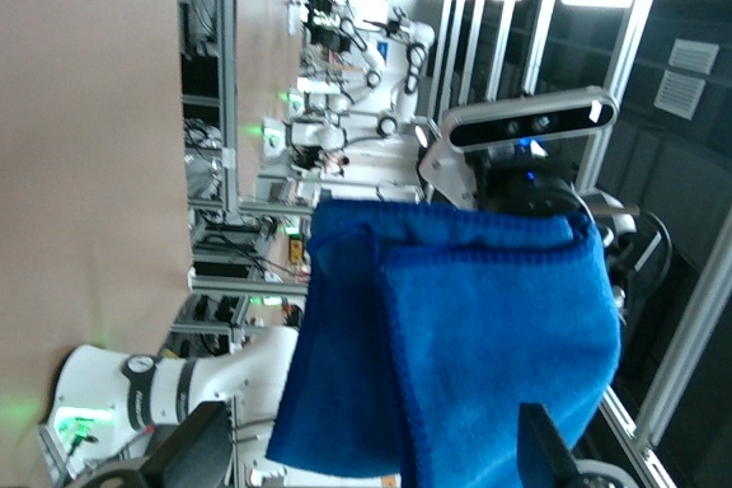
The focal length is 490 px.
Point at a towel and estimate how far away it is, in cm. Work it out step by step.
Position in the image: (449, 317)
Opposite edges: (291, 367), (605, 387)
Span in the image = √((605 - 291)² + (387 - 367)²) = 315 px
Physical span ≈ 13.0 cm
Depth = focal length × physical span / span in the image = 490 × 13.0 / 315 = 20.2 cm
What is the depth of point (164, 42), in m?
1.132
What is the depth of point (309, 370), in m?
0.192
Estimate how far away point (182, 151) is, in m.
1.321
